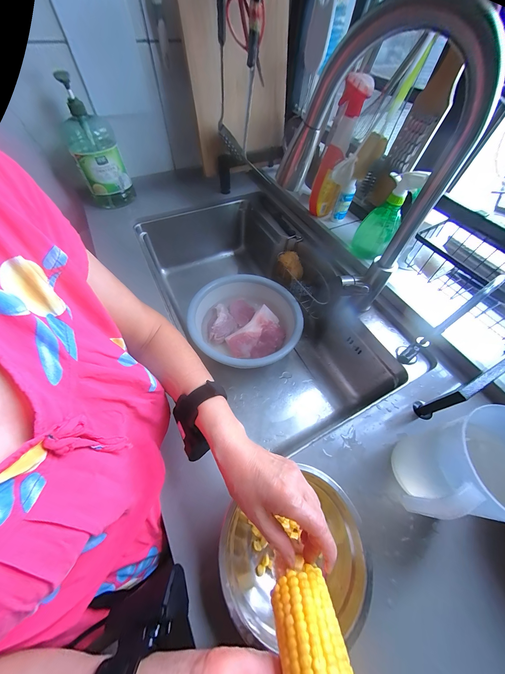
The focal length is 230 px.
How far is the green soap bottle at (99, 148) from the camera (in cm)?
62.9
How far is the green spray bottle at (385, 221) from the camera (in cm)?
52.4
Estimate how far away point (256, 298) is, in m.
0.63
